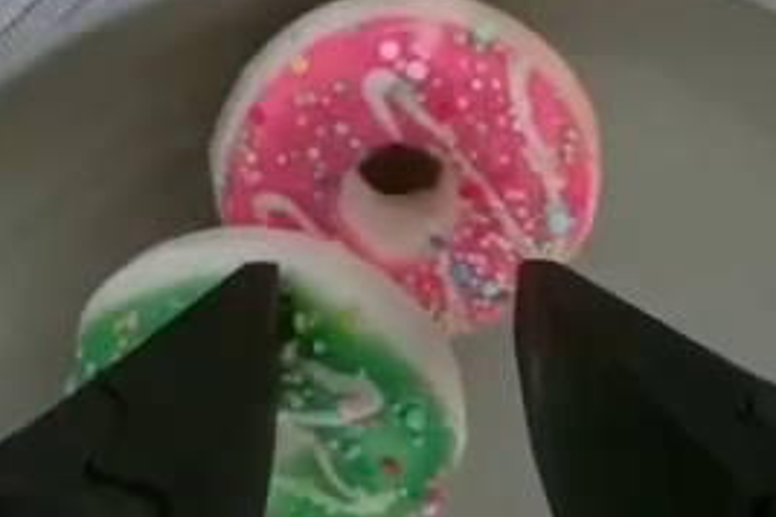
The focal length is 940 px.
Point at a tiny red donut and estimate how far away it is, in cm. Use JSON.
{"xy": [399, 161], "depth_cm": 11.8}
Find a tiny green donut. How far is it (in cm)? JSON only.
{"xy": [329, 413], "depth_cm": 10.9}
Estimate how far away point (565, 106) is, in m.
0.116
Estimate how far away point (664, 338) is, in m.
0.083
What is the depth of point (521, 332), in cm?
10.2
